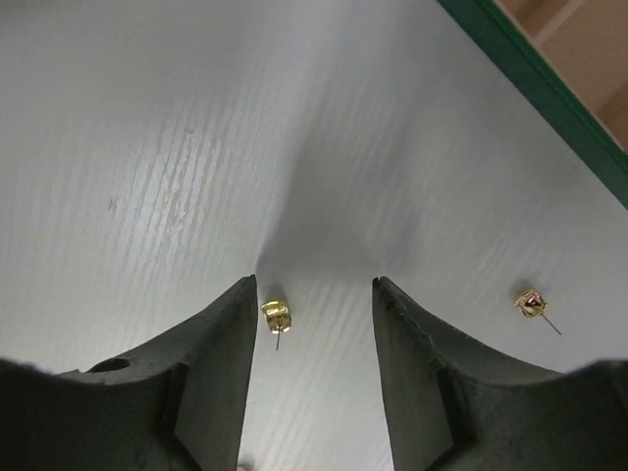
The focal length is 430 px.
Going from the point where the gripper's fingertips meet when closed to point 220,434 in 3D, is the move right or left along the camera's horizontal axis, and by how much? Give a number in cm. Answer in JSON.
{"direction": "left", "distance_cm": 2.0}

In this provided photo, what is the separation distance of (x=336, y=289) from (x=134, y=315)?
7.9cm

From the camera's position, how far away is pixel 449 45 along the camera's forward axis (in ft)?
0.421

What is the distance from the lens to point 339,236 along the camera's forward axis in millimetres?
151

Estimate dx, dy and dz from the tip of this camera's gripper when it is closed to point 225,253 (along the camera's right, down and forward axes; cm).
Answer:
(-3.2, -1.1, 0.5)

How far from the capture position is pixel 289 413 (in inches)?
7.10

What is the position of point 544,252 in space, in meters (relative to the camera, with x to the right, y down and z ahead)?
(0.083, 0.006, 0.151)

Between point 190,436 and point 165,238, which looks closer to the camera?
point 190,436

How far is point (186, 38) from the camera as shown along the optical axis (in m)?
0.129

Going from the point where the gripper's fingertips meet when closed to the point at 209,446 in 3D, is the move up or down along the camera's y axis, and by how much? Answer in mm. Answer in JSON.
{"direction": "down", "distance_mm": 24}

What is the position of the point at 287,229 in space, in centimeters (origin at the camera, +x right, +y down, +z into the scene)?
(-1.0, -0.2, 15.1)

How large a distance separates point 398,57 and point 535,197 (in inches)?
2.62

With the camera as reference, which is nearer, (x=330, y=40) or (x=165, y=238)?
(x=330, y=40)

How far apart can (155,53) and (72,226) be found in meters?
0.068

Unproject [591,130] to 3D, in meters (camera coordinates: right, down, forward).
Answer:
(0.076, -0.029, 0.115)

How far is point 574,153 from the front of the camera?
13.9 cm

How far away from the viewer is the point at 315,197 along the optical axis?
0.480 feet

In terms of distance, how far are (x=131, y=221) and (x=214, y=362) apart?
85 millimetres

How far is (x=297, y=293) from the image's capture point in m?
0.160

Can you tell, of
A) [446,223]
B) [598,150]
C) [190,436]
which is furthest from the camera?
[446,223]

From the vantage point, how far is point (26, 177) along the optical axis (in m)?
0.146

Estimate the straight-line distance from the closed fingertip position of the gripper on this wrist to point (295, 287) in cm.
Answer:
1.2

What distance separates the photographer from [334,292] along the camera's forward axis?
0.159 metres

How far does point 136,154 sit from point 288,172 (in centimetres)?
5.1

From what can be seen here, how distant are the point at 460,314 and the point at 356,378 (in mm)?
49

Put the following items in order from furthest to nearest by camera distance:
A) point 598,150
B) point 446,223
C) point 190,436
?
1. point 446,223
2. point 598,150
3. point 190,436
